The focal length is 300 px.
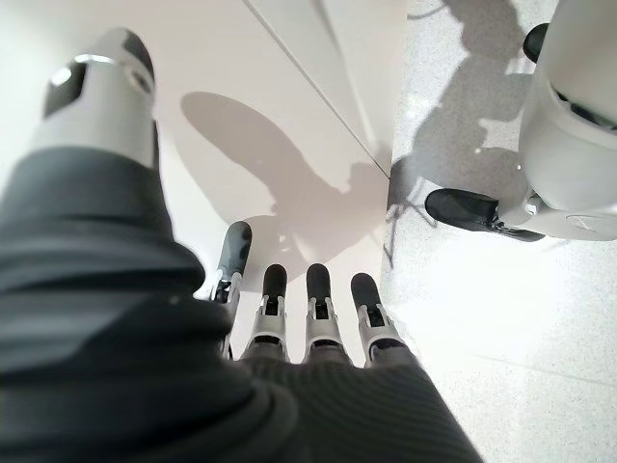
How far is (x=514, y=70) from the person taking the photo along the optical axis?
57.2 cm

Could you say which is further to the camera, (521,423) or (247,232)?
(521,423)

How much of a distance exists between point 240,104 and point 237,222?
6.3 centimetres

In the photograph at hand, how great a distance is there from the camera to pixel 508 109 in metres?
0.570

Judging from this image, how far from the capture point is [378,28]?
381 mm

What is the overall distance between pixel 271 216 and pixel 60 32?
0.135 meters

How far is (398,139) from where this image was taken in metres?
0.629

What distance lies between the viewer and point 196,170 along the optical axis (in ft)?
0.454

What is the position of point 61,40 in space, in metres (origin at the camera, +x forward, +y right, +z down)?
(0.091, -0.066, -0.050)

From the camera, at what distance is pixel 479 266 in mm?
573

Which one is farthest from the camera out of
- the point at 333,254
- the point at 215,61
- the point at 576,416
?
the point at 576,416

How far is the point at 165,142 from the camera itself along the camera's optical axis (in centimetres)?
12.3

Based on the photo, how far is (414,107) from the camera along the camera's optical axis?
623 millimetres

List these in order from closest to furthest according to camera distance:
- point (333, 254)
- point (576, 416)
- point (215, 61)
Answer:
1. point (215, 61)
2. point (333, 254)
3. point (576, 416)

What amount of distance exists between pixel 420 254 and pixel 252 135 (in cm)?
52.7

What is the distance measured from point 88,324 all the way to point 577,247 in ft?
2.362

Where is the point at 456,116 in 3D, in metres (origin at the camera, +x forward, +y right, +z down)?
(0.597, 0.326, -0.187)

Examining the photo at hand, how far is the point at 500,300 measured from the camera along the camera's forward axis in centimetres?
55.8

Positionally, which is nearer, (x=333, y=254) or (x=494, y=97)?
(x=333, y=254)

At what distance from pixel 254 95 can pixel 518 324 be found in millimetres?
622

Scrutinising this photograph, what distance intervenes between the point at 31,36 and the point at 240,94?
0.304 ft

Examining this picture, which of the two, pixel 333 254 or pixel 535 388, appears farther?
pixel 535 388

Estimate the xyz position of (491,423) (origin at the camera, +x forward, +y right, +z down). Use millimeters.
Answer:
(539, 352, 365)
